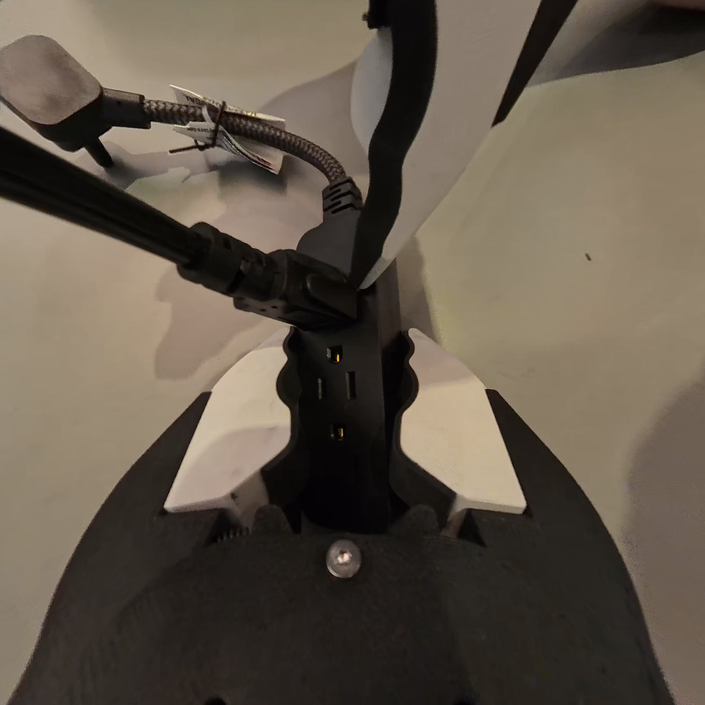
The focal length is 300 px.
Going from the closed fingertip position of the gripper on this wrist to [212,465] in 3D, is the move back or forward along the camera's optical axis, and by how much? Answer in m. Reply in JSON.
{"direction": "back", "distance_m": 0.074}

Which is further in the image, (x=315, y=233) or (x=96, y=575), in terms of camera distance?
(x=315, y=233)

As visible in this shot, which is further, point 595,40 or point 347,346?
point 595,40

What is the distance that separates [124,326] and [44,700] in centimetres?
14.3

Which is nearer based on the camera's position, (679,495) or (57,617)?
(57,617)

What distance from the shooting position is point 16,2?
7.43 inches

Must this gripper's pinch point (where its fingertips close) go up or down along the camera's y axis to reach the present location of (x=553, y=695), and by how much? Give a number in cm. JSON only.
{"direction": "down", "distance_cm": 5.2}

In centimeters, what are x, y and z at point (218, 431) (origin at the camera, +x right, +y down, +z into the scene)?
(-3.6, 2.1, 7.8)

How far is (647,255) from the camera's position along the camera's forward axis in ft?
0.52

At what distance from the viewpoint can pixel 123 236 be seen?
0.06 meters

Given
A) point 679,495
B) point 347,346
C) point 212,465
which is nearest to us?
point 212,465

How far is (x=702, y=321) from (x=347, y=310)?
0.612ft

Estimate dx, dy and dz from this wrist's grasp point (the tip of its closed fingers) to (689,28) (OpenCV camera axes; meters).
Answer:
(0.217, -0.200, 0.046)

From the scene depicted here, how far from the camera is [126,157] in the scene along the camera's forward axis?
167mm

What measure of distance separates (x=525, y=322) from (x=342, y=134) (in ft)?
0.48

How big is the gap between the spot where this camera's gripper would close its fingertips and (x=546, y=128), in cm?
17.1

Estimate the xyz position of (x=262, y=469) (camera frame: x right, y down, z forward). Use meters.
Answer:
(-0.021, 0.027, 0.068)

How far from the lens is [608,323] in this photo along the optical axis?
150mm

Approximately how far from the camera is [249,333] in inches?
5.81

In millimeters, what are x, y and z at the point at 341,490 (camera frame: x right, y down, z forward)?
(-4, 50, 107)

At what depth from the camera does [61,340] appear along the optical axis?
0.476ft

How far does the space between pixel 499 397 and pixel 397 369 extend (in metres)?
0.04

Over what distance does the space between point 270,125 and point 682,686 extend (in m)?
0.31

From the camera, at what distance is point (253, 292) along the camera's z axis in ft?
0.26

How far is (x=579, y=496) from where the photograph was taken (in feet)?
0.21

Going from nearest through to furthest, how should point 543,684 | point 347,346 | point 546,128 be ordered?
point 543,684 → point 347,346 → point 546,128
